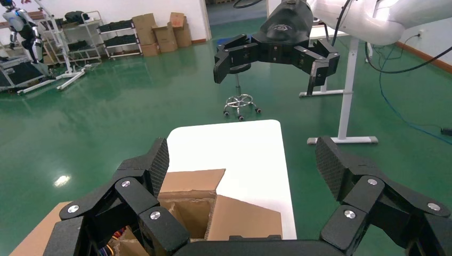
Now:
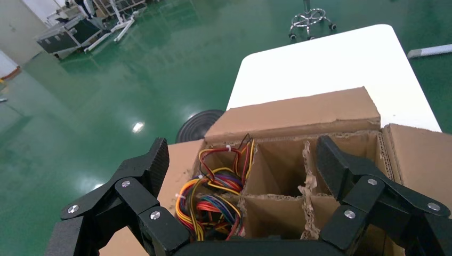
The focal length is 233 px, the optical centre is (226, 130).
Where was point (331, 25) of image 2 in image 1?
[256, 109]
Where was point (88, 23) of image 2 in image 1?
[31, 67]
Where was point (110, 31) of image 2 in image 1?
[54, 78]
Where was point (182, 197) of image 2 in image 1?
hidden
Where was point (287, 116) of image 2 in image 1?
[167, 184]
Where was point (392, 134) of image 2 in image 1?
[216, 202]
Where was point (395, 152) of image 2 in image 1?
[213, 212]
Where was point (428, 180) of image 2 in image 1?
[224, 229]
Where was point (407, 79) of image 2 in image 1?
[280, 163]
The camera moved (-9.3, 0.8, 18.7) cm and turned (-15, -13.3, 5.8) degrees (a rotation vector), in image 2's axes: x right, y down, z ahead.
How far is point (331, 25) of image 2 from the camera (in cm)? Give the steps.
In image 1: (256, 109)
Lens distortion: small
Corrected for the turn = (256, 109) rotated by (15, 13.3, -5.8) degrees = (312, 35)
Disparity in x = 312 - 331 = -19 px
Pixels from centre = 312 - 226 = 86 px
Depth = (focal length * move right - pixels from centre * move ahead) / disparity = (233 * (-9.3) - 86 * 18.7) / (-19) = (-2166.9 - 1608.2) / (-19) = -3775.1 / (-19) = 198.7 cm
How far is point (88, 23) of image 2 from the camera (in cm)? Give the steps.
In image 1: (31, 67)
Lens distortion: small
Corrected for the turn = (31, 67) rotated by (15, 13.3, -5.8) degrees = (89, 28)
Disparity in y = 28 - 23 = 5 px, too small to triangulate
Depth by eye: about 456.2 cm
